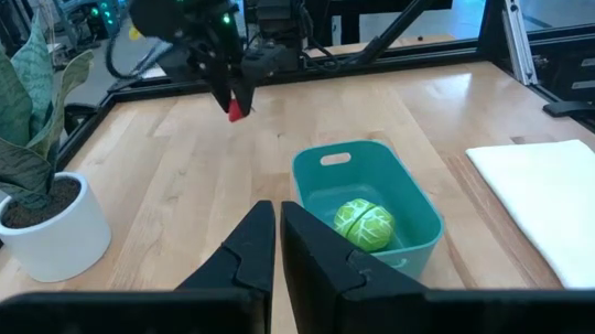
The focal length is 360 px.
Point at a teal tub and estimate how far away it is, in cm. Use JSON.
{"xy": [367, 175], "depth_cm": 40.1}
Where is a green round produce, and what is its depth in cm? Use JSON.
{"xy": [365, 222], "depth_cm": 31.7}
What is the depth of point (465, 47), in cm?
66.9
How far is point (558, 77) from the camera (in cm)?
64.7
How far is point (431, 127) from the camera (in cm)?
49.7
